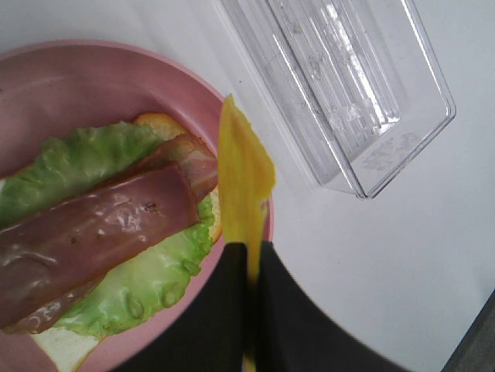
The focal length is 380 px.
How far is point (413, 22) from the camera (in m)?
0.315
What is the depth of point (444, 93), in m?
0.329
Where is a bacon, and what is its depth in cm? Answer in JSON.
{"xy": [64, 247], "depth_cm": 19.3}
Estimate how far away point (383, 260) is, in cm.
36.1
